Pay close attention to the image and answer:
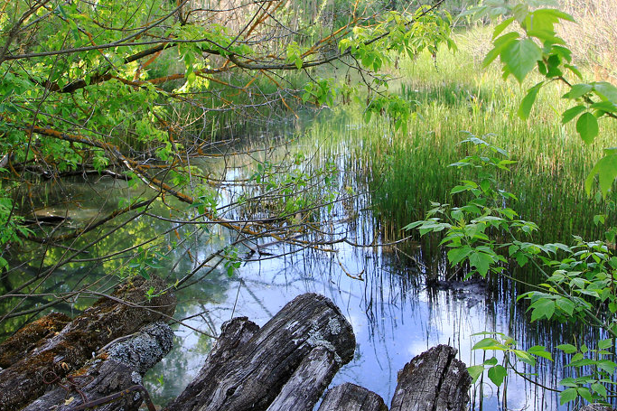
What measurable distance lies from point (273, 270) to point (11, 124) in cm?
241

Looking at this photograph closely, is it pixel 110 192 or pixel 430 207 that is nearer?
pixel 430 207

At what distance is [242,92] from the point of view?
8.37 metres

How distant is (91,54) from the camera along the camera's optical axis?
3473mm

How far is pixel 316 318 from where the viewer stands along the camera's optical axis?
2.71 metres

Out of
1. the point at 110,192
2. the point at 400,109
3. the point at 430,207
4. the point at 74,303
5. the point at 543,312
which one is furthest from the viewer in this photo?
the point at 110,192

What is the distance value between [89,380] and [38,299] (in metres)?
2.16

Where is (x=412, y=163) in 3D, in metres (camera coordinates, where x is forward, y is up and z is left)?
(5.43, 0.36, -0.91)

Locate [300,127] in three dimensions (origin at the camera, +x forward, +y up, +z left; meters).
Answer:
(9.03, 1.13, 0.11)

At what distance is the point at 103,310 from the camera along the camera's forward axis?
9.98ft

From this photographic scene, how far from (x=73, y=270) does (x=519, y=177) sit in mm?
3514

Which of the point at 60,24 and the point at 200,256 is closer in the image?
the point at 60,24

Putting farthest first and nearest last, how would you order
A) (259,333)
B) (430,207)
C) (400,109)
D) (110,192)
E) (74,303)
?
(110,192) > (430,207) > (74,303) > (400,109) > (259,333)

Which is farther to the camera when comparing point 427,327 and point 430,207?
point 430,207

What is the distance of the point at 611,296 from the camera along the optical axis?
235 centimetres

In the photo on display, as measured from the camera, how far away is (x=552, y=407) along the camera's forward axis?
3.02 meters

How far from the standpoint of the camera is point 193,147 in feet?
12.0

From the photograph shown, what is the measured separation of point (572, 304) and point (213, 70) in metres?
2.57

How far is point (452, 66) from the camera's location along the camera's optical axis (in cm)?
1163

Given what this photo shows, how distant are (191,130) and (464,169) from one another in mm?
3429

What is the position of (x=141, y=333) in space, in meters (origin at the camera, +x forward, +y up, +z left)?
(2.88, -0.58, 0.75)

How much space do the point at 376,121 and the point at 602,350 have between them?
17.2 feet

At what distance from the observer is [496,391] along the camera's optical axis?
3173 mm
